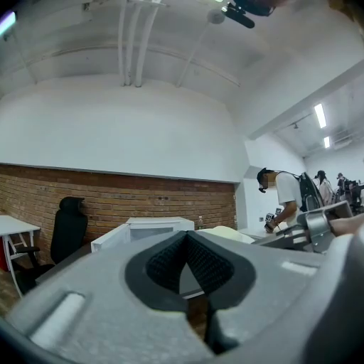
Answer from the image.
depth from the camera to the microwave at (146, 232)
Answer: Around 66.7 cm
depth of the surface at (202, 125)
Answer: Around 148.8 cm
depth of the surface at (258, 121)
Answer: Around 128.2 cm
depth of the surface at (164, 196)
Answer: Around 122.6 cm
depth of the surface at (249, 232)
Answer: Around 101.4 cm
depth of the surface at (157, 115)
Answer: Around 127.5 cm
